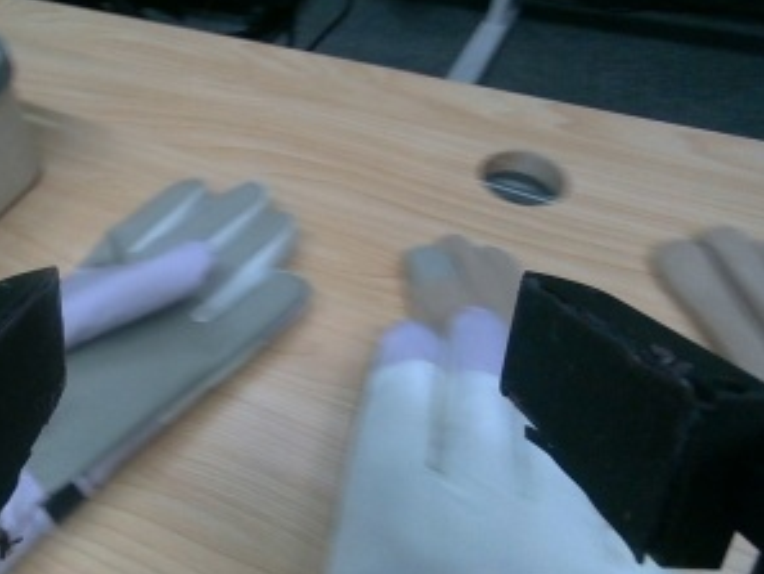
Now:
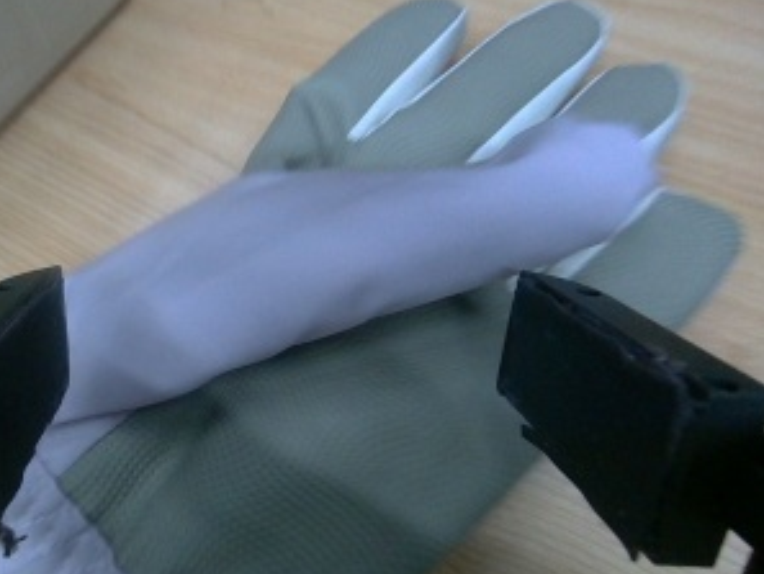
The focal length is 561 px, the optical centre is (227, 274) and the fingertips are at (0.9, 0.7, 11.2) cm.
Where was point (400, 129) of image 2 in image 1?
[154, 246]
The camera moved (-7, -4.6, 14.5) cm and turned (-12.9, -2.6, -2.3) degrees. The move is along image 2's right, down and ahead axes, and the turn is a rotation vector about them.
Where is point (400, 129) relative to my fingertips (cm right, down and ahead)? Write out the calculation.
Same point in image 1: (154, 246)
Lens distortion: small
With the camera's turn undone = (154, 246) rotated by (12.9, 2.6, 2.3) degrees = (181, 114)
Disparity in x = 181 - 400 = -219 px
Pixels from centre = 181 - 227 = -46 px
Depth = (focal length * move right - pixels from centre * move ahead) / disparity = (561 * (-7) - (-46) * 14.5) / (-219) = (-3927 - (-667)) / (-219) = -3260 / (-219) = 14.9 cm
Right of the camera = (x - centre x) * depth / focal length = (400 - 227) * 14.9 / 561 = 4.6 cm
Down from the camera = (y - centre y) * depth / focal length = (129 - 274) * 14.9 / 561 = -3.9 cm
Offset = (right, down, depth) - fingertips = (4.6, -3.9, 14.9) - (0.9, 0.7, 11.2) = (3.7, -4.6, 3.7) cm
Is that point where the fingertips would close? no
